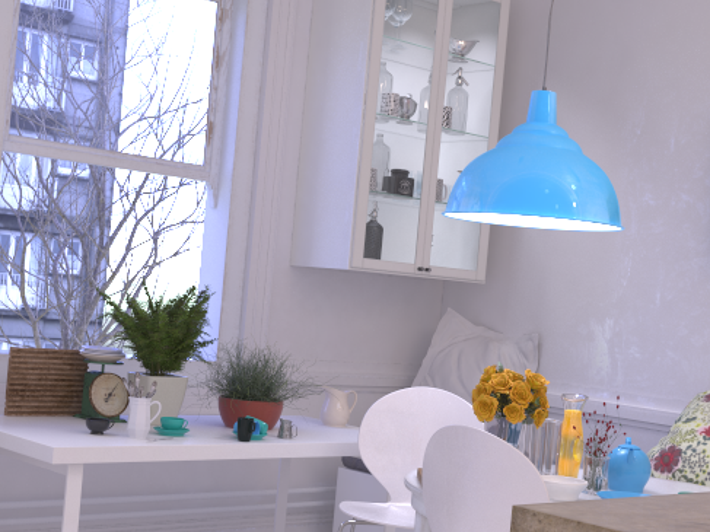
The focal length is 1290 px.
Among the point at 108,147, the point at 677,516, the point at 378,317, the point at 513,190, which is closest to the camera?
the point at 677,516

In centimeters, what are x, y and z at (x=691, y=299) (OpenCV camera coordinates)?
(135, 13, 516)

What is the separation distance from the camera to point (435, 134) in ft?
18.3

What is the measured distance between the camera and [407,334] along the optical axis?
6.08 m

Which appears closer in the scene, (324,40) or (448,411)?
(448,411)

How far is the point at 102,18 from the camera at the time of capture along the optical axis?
5134 millimetres

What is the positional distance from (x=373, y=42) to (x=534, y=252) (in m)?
1.21

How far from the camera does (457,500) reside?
10.4ft

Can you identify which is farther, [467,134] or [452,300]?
[452,300]

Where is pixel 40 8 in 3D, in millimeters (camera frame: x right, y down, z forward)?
(-1186, -971, 4960)

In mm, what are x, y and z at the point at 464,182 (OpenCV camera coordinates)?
(330, -250, 3900)

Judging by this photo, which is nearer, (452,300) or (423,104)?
(423,104)

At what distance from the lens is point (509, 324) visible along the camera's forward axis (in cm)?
588

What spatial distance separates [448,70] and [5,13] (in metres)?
1.88

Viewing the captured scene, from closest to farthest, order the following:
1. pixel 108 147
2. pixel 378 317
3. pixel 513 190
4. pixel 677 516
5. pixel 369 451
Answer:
1. pixel 677 516
2. pixel 513 190
3. pixel 369 451
4. pixel 108 147
5. pixel 378 317

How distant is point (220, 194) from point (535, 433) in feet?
7.12

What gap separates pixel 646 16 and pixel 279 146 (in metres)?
1.64

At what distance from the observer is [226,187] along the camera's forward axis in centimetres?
546

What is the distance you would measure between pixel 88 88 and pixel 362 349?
1711mm

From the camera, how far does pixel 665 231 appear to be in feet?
17.3

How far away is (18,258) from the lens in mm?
8398

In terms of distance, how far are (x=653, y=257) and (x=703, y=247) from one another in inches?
9.5

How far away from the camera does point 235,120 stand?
5.45m
